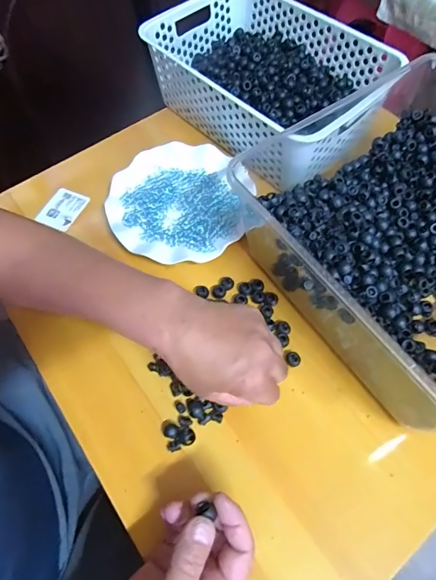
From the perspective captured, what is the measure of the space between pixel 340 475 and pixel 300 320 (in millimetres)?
151

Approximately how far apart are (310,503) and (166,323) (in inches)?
8.15

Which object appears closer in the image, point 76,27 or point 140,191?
point 140,191

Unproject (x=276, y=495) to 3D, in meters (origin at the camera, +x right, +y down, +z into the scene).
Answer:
(0.053, 0.184, 0.368)

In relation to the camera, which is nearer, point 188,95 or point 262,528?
point 262,528

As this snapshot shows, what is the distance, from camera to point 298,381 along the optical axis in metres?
0.409

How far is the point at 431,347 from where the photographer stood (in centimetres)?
41.4

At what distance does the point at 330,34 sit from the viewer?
0.510m

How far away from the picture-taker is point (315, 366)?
41.2cm

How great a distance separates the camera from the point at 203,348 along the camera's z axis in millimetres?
321

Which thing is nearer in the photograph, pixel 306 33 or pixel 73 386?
pixel 73 386

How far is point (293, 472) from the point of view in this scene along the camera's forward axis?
1.224ft

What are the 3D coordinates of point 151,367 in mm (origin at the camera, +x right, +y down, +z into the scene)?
(-70, 80, 418)

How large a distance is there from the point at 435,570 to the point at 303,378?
490 millimetres

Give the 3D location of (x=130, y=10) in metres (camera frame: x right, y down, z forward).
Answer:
(-0.166, -0.533, 0.712)

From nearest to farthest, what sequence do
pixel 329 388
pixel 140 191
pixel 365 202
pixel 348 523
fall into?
pixel 348 523, pixel 329 388, pixel 365 202, pixel 140 191

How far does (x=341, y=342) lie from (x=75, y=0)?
734mm

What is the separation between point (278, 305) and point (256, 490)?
0.183m

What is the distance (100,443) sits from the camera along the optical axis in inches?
15.52

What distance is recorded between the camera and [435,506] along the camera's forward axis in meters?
0.340

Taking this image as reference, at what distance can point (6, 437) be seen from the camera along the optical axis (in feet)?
1.368

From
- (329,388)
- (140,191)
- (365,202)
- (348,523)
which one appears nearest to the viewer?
(348,523)

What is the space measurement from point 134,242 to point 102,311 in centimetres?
15.5
